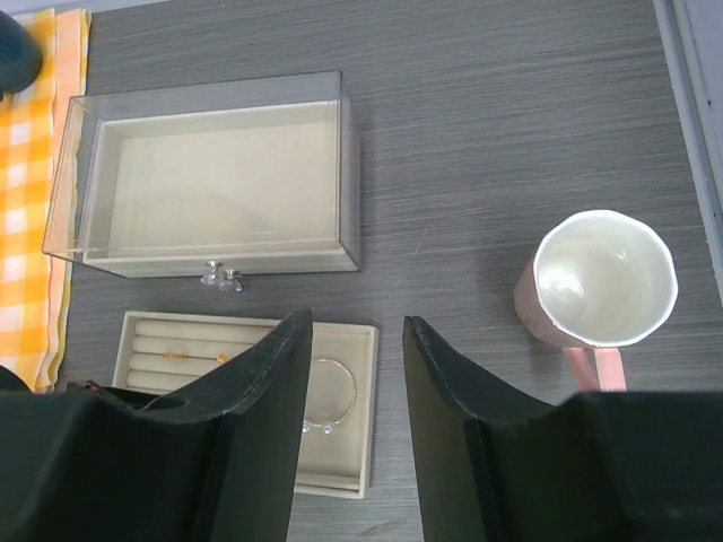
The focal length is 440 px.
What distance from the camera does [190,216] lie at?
392 millimetres

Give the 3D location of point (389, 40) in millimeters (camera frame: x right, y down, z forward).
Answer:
(27, -237, 452)

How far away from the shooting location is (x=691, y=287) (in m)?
0.359

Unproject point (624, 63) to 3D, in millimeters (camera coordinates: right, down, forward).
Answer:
(244, -194, 410)

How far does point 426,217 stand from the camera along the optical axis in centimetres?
40.4

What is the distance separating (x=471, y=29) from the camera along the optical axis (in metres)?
0.440

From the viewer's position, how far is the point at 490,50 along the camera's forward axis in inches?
17.02

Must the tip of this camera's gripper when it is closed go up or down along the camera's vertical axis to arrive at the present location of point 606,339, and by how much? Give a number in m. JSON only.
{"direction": "down", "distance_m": 0.025}

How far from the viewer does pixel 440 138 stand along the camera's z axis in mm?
420

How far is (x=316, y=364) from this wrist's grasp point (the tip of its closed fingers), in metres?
0.246

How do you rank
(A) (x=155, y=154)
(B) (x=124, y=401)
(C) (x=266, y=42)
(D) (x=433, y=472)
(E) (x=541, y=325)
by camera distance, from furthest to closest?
(C) (x=266, y=42) > (A) (x=155, y=154) > (E) (x=541, y=325) > (B) (x=124, y=401) > (D) (x=433, y=472)

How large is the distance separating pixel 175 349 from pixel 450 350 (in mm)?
348

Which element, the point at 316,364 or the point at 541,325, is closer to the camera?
the point at 541,325

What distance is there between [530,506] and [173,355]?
397 mm

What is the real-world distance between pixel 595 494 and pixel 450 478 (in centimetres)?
4.0

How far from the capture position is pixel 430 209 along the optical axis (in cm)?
40.5

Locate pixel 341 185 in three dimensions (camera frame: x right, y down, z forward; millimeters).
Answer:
(-16, -62, 325)

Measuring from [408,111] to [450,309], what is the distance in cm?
19.8

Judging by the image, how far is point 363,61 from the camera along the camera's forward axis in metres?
0.450

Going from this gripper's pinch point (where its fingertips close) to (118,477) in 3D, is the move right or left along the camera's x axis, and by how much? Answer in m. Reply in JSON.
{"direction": "left", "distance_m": 0.019}

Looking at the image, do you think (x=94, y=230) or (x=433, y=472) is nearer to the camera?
(x=433, y=472)

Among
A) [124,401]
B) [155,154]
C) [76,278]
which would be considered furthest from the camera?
[76,278]

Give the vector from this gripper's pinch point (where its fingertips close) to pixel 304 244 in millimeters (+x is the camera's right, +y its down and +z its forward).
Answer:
(-43, -38, 197)

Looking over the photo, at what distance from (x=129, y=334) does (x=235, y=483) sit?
38.6 cm

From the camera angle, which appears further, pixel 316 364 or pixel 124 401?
pixel 316 364

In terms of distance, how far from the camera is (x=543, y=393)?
0.358 m

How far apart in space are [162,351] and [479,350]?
28.0 cm
